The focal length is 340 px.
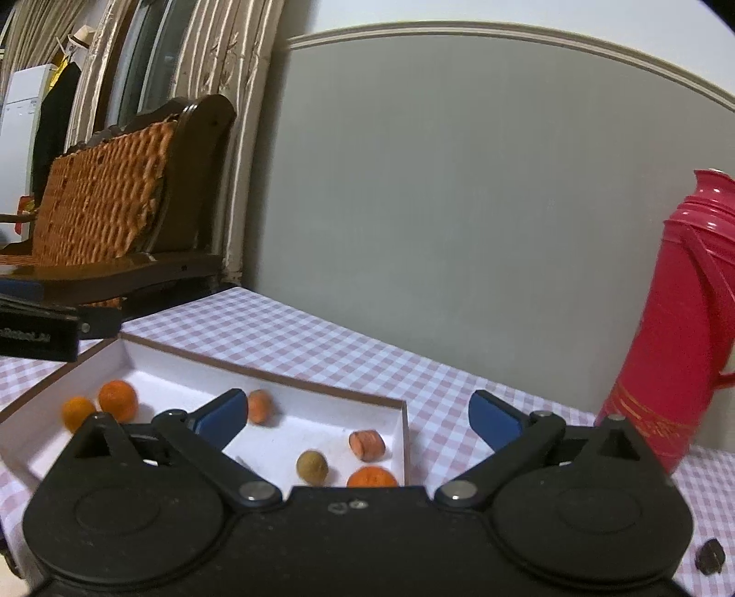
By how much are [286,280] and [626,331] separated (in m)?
0.623

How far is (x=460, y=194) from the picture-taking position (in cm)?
48.2

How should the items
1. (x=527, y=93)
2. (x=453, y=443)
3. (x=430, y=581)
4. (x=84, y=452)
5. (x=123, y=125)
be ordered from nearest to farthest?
(x=430, y=581)
(x=84, y=452)
(x=453, y=443)
(x=527, y=93)
(x=123, y=125)

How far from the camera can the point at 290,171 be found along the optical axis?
0.630m

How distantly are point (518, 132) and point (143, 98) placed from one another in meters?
1.486

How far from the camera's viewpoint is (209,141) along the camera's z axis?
1.908 feet

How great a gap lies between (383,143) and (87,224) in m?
0.823

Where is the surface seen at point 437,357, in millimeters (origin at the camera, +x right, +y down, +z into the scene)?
(127, 77, 555)

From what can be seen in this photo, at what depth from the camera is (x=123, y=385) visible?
0.258 m

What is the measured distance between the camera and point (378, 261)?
1.890 ft

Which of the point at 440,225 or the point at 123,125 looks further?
the point at 123,125

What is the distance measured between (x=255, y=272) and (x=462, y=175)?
0.477 metres

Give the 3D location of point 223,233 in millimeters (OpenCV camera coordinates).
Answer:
(-290, -164, 676)

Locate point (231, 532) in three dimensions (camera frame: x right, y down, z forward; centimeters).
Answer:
(-2.1, 3.6, 4.5)

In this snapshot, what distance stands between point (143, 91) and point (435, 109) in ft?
4.461

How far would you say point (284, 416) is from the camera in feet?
1.074

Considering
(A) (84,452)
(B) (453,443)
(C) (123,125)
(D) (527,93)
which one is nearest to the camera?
(A) (84,452)

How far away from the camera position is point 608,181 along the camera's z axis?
0.364 m

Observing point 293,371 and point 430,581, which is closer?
point 430,581

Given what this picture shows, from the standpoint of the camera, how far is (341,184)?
58.1 cm

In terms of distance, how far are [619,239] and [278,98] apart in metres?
0.683

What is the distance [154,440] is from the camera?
2.92 inches

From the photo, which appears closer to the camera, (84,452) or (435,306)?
(84,452)
